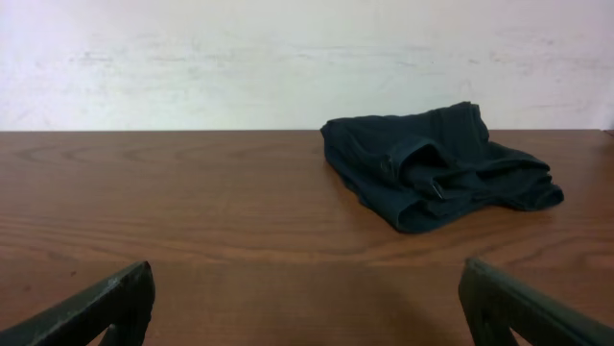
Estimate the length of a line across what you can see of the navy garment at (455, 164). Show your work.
Physical size: about 24.1 cm
Opposite edges: (342, 180), (530, 155)
Size in the image = sqrt((530 - 342)^2 + (180 - 155)^2) = 190 px
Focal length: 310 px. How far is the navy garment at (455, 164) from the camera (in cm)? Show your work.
Distance = focal length * physical size / size in the image = 310 * 24.1 / 190 = 39.3 cm
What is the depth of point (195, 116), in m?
0.62
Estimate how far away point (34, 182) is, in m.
0.47
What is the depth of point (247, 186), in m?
0.45
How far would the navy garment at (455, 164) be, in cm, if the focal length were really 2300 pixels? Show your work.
Distance = focal length * physical size / size in the image = 2300 * 24.1 / 190 = 291.7 cm
